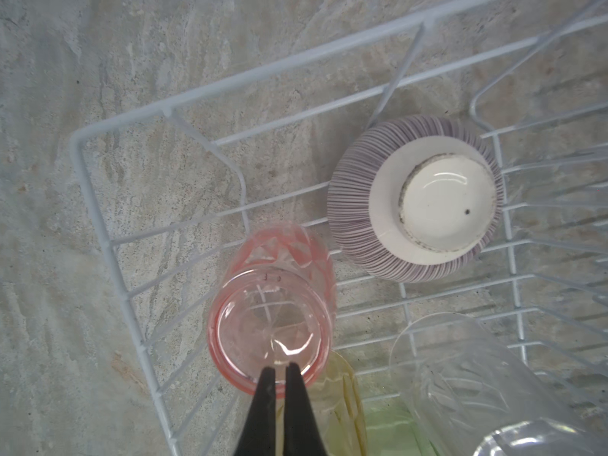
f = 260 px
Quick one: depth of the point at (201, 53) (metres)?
approximately 0.210 meters
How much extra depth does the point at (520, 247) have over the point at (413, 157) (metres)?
approximately 0.088 meters
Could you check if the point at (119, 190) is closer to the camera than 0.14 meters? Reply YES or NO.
NO
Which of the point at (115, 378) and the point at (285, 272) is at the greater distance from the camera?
the point at (115, 378)
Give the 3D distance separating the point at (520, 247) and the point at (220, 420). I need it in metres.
approximately 0.317 meters
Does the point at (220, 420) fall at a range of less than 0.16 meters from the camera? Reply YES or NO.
NO
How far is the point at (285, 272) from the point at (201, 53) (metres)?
approximately 0.197 meters
